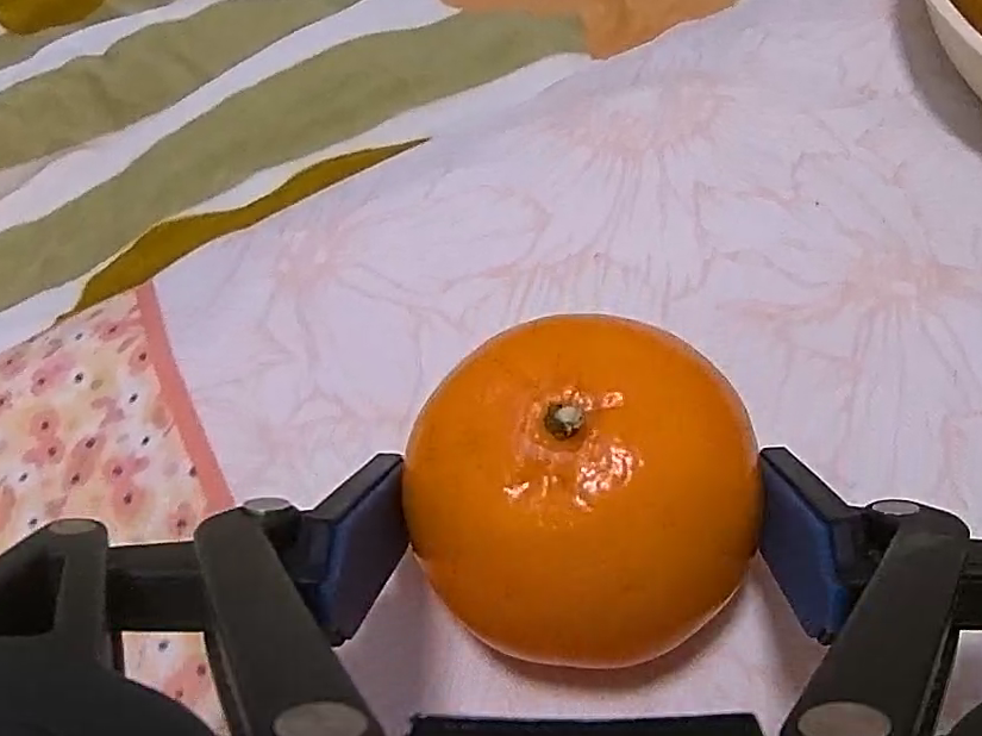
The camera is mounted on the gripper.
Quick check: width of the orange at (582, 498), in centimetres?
approx. 5 centimetres
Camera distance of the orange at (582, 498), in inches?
approx. 5 inches
